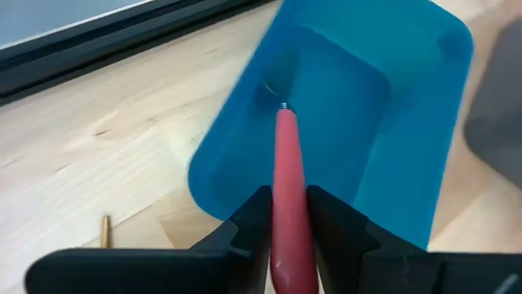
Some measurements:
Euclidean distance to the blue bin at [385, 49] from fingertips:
17.5cm
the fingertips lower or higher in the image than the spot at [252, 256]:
higher
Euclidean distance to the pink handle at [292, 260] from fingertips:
3.6cm
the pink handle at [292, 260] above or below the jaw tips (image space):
below
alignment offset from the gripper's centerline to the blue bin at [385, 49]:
9.1cm right and 5.9cm up
